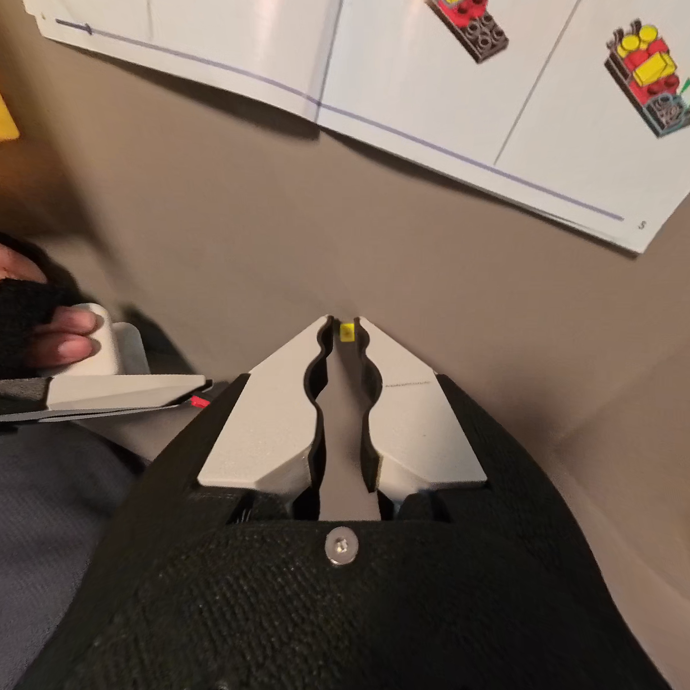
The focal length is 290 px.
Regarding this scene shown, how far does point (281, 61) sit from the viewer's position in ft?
0.329

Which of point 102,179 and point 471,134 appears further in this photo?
point 102,179

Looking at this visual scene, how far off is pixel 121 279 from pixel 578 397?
0.878 feet

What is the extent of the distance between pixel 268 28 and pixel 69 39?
0.314ft

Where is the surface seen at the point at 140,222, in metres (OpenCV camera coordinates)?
(-0.111, -0.066, 0.157)

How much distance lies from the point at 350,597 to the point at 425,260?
0.407 feet

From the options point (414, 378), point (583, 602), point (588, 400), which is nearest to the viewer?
point (583, 602)

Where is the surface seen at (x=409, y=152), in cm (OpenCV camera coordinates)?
(2.4, -7.1, 10.7)

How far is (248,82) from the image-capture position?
10.4cm

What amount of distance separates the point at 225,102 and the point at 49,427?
0.350 m

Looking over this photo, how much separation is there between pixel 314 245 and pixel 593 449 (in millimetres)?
186

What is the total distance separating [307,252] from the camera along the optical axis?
0.144m

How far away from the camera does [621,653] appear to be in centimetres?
4.2

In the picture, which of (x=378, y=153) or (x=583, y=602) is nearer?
(x=583, y=602)

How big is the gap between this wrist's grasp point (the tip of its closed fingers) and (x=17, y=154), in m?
0.196

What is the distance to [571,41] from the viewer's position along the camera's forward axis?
0.087 meters

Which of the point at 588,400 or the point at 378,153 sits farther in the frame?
the point at 588,400

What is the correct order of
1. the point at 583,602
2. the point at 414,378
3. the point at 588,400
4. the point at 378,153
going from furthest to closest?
the point at 588,400 > the point at 378,153 > the point at 414,378 > the point at 583,602

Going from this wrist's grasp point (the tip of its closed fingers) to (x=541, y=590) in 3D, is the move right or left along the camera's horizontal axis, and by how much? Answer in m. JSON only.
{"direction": "right", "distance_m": 0.031}

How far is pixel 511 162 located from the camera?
0.105 metres

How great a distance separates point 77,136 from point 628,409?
0.305m

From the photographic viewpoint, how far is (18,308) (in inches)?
5.18

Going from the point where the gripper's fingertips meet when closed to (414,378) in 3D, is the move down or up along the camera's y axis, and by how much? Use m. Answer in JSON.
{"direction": "down", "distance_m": 0.024}

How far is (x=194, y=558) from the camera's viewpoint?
49 millimetres

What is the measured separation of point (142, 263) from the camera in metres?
0.170

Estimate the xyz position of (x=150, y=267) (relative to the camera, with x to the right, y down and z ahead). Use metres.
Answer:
(-0.114, -0.046, 0.170)

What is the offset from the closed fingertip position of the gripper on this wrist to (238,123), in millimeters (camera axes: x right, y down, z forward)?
(-45, -82, -29)
